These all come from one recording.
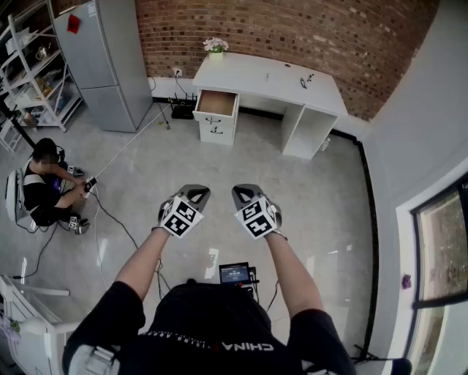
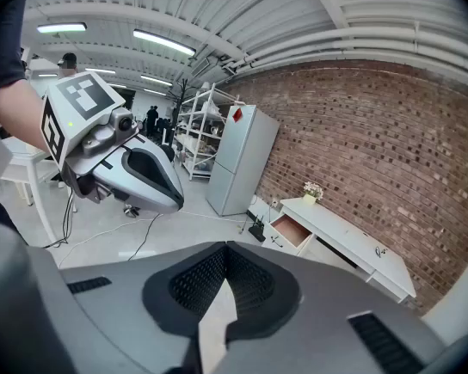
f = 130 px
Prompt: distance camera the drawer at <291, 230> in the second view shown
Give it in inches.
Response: The depth is 43.3 inches.

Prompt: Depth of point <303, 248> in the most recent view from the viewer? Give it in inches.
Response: Roughly 37.4 inches from the viewpoint.

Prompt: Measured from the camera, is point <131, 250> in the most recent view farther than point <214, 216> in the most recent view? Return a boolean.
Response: false

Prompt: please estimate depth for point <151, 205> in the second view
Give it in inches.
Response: Roughly 5.0 inches from the viewpoint.

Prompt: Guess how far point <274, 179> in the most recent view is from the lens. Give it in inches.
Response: Its depth is about 73.5 inches.

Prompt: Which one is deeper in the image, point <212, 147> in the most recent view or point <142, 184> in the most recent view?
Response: Point <212, 147> in the most recent view is deeper.

